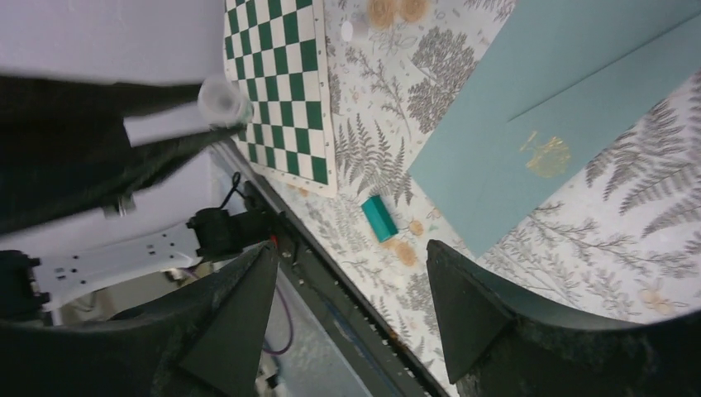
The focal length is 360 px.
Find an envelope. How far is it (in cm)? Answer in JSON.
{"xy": [585, 61], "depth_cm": 22.4}
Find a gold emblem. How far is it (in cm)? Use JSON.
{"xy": [548, 163], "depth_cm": 25.6}
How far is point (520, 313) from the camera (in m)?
0.071
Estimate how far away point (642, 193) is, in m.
0.218
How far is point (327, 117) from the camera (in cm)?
45.1
